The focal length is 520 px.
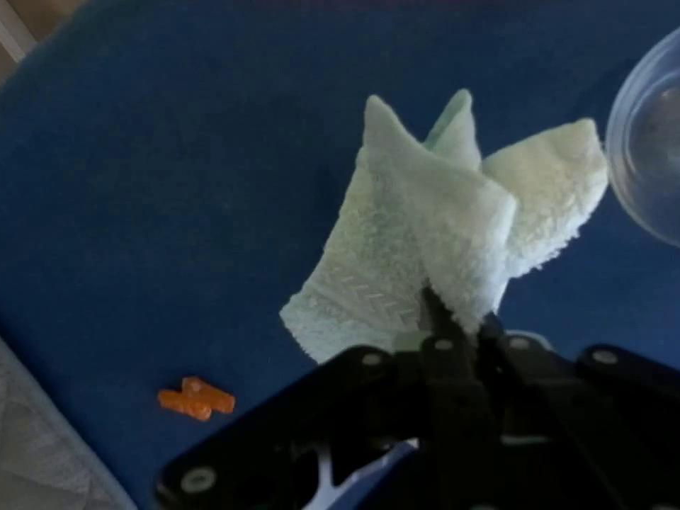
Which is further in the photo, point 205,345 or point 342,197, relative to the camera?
point 205,345

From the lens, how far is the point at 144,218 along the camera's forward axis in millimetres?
259

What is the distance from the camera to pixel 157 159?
249mm

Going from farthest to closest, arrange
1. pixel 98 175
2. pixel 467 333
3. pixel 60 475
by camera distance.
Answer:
1. pixel 60 475
2. pixel 98 175
3. pixel 467 333

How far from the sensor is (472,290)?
0.14 metres

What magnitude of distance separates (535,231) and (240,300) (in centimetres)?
16.6

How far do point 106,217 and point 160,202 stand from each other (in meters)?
0.03

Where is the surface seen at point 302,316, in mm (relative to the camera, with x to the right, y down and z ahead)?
(-12, 20, 168)

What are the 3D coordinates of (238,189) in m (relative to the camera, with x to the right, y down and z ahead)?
(-0.048, -0.031, 0.251)

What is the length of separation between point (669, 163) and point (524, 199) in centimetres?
12.7

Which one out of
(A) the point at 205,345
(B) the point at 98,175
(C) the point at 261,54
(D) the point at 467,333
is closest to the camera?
(D) the point at 467,333

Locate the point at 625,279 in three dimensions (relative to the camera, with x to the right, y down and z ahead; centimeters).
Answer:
(14.1, 1.2, 25.1)

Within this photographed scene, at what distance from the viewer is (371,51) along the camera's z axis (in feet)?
0.74

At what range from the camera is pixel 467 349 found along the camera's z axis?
12.7 centimetres

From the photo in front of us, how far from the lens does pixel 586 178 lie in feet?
0.48

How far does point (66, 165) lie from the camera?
0.832 feet

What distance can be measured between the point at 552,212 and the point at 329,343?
0.258 feet

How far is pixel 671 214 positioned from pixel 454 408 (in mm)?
199

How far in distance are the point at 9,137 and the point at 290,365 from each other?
0.17 meters

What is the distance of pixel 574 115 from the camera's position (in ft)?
0.75

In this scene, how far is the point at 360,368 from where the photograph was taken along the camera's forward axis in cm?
11.5

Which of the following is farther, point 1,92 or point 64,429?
point 64,429

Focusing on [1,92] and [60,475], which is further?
[60,475]
